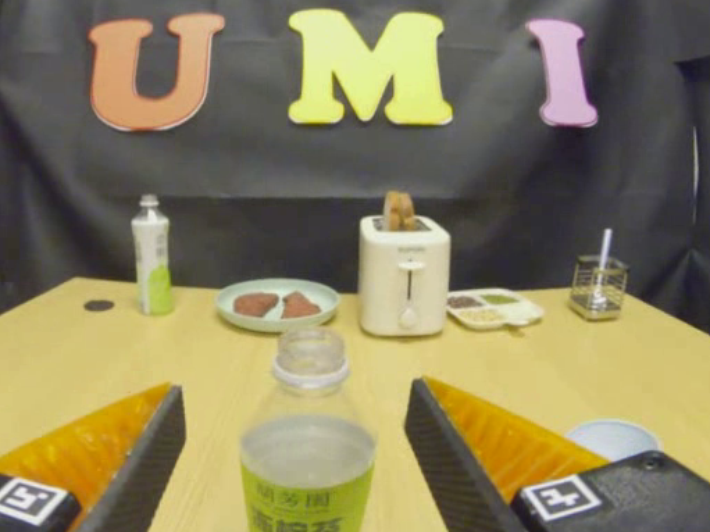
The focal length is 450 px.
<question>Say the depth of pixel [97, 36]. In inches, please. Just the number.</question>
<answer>28.7</answer>
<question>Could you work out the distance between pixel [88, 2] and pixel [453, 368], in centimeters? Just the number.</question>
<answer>110.3</answer>
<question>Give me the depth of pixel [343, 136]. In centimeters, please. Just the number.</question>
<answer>85.4</answer>
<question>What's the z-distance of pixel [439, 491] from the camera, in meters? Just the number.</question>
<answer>0.115</answer>
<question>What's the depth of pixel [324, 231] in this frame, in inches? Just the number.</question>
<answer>34.6</answer>
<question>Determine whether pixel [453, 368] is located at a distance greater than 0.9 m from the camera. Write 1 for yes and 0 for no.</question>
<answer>0</answer>
